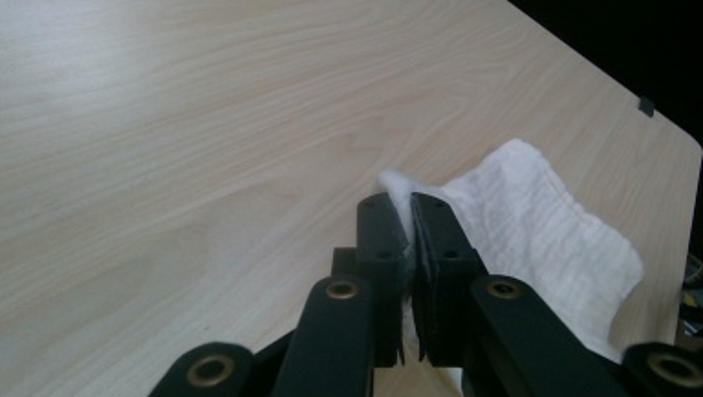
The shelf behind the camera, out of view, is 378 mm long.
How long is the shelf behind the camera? 378 mm
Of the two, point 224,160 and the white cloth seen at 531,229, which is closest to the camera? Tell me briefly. Point 224,160 is closer.
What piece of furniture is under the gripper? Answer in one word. Table
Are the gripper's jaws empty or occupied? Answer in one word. Occupied
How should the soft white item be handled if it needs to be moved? Grip it firmly and lift slowly.
